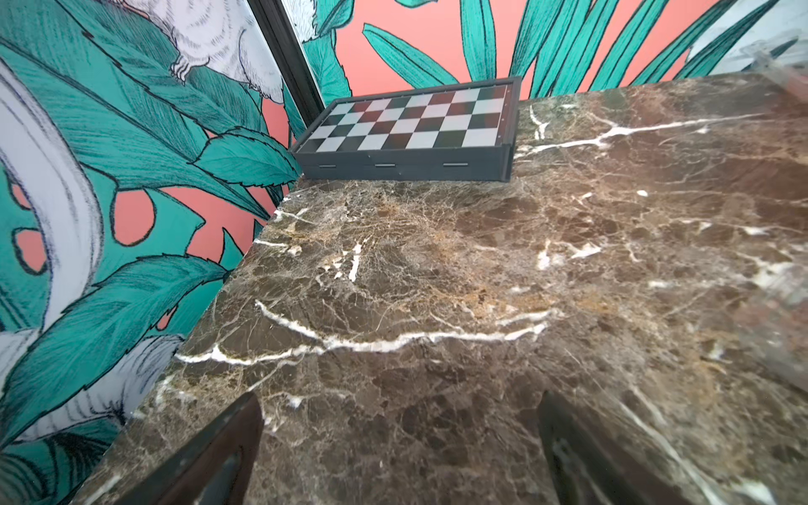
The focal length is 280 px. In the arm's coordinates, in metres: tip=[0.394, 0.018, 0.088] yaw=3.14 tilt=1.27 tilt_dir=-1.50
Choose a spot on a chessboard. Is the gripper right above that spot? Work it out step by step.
Chessboard: pixel (436, 134)
Where the gripper would land: (431, 457)
Offset right in the image: about 0.034 m
Offset up in the image: about 0.241 m
Image right, in the arm's axes = (cos(yaw), sin(yaw)) = (cos(3.14), sin(3.14)) = (-1.000, 0.002)
Image up, in the arm's axes = (-sin(yaw), cos(yaw)) = (-0.002, -1.000)
Move = offset right * image right + offset up * image up = 0.034 * (-1.000, 0.002) + 0.241 * (-0.002, -1.000) = (-0.034, -0.241) m
Target = tip + move = (0.394, 0.018) + (-0.034, -0.241) = (0.360, -0.223) m
Length of the move = sqrt((-0.034)^2 + (-0.241)^2) = 0.243 m
Lined up (within 0.02 m)? 0.243 >= 0.02, so no
